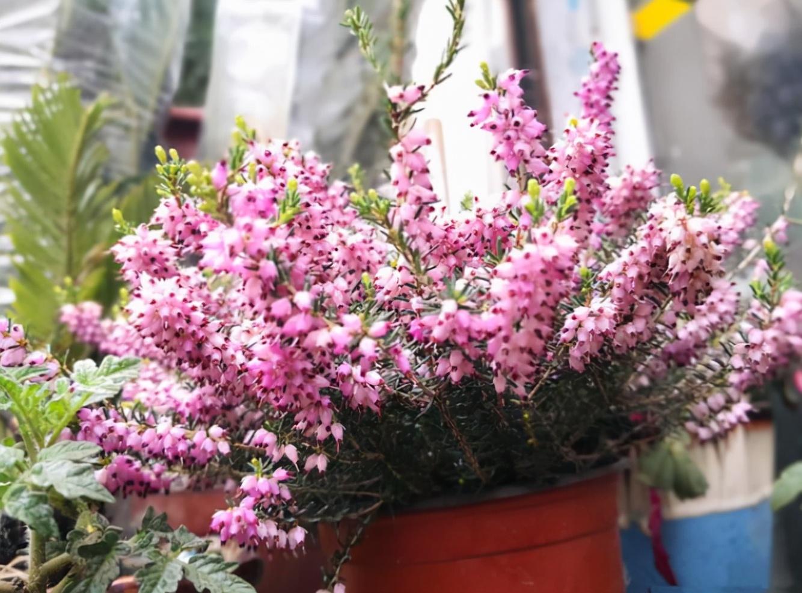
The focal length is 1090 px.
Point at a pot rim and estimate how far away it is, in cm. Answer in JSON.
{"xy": [507, 490], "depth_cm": 47.8}
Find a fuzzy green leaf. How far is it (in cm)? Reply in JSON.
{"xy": [69, 480], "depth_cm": 40.0}
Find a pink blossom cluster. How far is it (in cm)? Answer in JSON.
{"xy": [151, 438], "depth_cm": 46.0}
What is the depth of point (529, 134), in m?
0.423
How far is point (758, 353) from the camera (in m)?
0.461
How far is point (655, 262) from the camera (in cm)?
41.8
